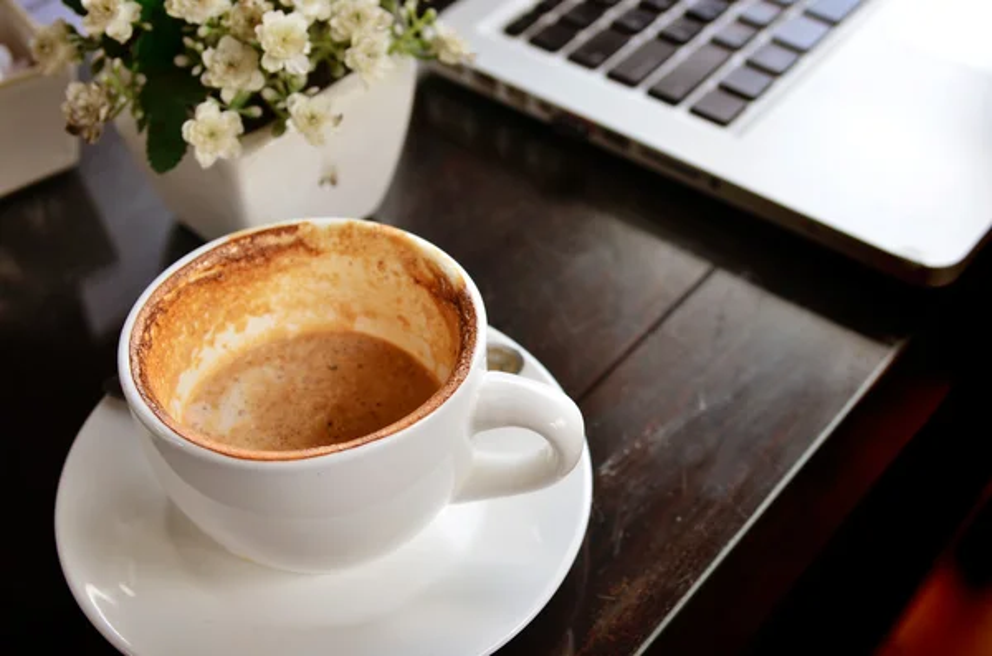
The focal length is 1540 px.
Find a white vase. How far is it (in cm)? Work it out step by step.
Position in the image: (295, 164)
Edge pixels: (166, 204), (407, 124)
Size in pixels = sqrt((407 - 166)^2 + (204 - 124)^2) = 254 px
True size ≈ 7.9 cm
Distance from the camera = focal length * true size / size in pixels = 1540 * 7.9 / 254 = 47.9 cm
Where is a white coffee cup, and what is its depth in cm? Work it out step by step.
Position in the image: (359, 470)
Edge pixels: (121, 344), (581, 450)
Size in pixels = sqrt((581 - 121)^2 + (450 - 344)^2) = 472 px
True size ≈ 11.8 cm
Distance from the camera = focal length * true size / size in pixels = 1540 * 11.8 / 472 = 38.5 cm
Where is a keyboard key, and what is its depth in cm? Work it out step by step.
Position in the image: (690, 73)
Edge pixels: (658, 98), (724, 48)
Size in pixels = sqrt((724 - 658)^2 + (98 - 48)^2) = 83 px
True size ≈ 3.0 cm
Distance from the camera = focal length * true size / size in pixels = 1540 * 3.0 / 83 = 55.7 cm
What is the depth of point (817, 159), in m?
0.52
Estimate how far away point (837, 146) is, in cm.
53.0
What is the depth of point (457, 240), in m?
0.51
